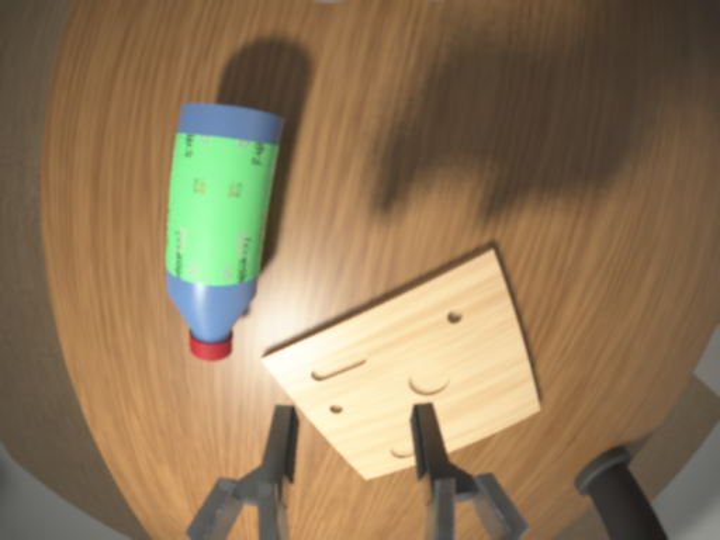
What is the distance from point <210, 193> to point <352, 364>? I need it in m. 0.152 meters
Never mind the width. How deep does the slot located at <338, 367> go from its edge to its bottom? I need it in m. 0.004 meters
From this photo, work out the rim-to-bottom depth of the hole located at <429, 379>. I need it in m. 0.003 meters
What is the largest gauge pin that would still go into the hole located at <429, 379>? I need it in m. 0.032 meters
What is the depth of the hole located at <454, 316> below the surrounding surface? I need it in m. 0.006 meters
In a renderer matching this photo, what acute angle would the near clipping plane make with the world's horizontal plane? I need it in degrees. 19°
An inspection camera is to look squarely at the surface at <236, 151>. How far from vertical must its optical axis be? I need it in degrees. 35°
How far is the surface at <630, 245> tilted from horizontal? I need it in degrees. 0°
